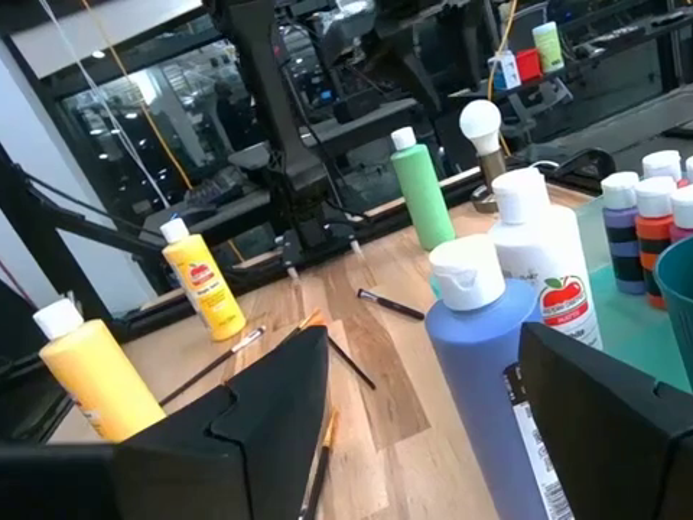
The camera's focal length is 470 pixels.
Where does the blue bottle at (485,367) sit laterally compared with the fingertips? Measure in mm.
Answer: Right 29 mm.
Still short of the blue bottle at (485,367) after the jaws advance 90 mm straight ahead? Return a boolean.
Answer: False
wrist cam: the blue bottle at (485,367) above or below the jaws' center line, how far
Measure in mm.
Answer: Down 50 mm.
